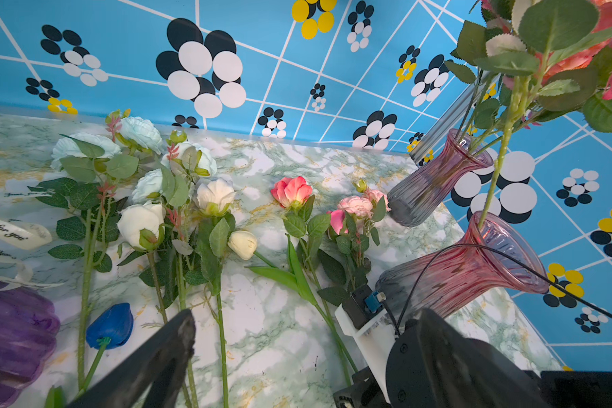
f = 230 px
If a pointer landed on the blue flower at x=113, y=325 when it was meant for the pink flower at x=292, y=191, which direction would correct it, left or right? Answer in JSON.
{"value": "right"}
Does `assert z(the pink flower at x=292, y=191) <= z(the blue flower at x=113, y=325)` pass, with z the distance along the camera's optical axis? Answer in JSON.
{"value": "no"}
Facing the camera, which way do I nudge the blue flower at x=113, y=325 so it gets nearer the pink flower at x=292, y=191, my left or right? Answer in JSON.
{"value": "left"}
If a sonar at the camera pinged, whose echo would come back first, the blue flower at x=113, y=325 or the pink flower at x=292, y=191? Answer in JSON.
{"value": "the blue flower"}
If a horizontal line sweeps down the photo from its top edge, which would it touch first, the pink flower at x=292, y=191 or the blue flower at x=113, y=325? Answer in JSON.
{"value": "the pink flower"}
